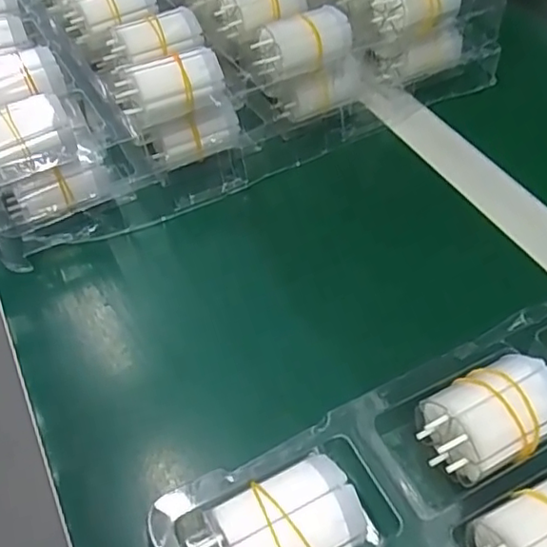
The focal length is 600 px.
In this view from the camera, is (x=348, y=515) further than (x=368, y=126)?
No

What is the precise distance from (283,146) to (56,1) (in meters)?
0.217

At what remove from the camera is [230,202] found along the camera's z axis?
1.327ft

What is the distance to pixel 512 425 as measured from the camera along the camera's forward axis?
265 mm

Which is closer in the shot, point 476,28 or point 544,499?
point 544,499

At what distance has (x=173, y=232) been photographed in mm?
396

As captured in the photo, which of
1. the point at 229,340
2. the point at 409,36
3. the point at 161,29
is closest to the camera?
the point at 161,29

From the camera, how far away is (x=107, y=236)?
373 mm

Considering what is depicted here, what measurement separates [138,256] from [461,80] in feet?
0.971

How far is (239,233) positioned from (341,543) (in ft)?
0.774

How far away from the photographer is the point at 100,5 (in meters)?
0.415

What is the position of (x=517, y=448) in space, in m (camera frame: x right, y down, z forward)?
(0.103, 0.074, 0.268)

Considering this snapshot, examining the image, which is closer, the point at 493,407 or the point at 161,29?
the point at 493,407

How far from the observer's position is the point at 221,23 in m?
0.432

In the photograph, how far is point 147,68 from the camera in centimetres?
35.6

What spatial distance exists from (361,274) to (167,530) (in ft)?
0.912

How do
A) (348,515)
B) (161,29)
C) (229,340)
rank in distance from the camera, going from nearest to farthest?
(348,515) → (161,29) → (229,340)

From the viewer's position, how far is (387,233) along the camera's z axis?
466 mm

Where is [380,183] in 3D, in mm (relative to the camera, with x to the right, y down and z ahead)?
(80, -68, 449)

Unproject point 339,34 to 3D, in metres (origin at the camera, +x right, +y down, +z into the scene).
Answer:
(0.044, -0.162, 0.400)

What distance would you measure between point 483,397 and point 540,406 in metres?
0.025

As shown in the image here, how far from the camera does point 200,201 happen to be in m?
0.396

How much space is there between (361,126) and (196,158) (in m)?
0.132
